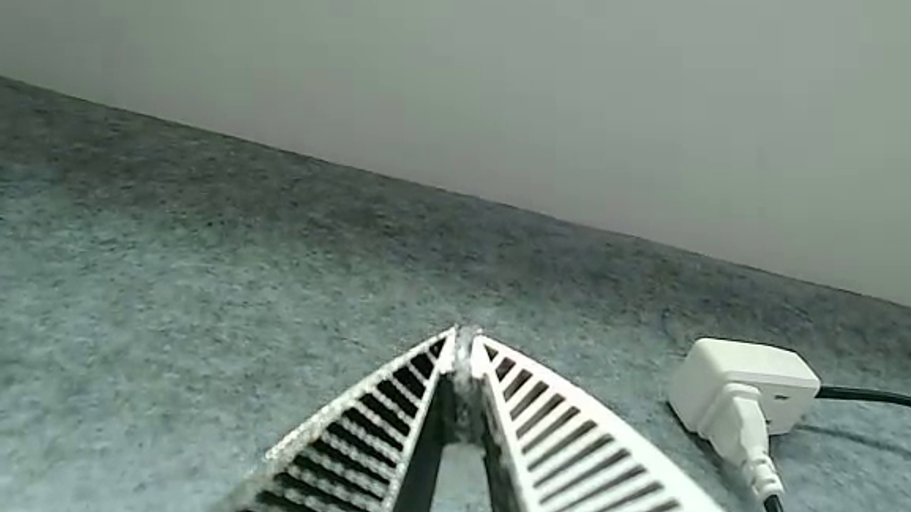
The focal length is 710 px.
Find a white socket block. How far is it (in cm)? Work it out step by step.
Location: (777, 372)
Edge pixels: (670, 383), (818, 389)
Apparent span = √((818 − 670)² + (389 − 383)²) = 148 px
Physical span ≈ 5.1 cm
Depth = focal length × physical span / apparent span = 710 × 5.1 / 148 = 24.5 cm
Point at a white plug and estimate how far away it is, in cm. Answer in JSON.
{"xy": [738, 394], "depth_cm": 23.2}
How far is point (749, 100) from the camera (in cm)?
36.6
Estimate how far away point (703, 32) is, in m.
0.35
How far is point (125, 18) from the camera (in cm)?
31.5
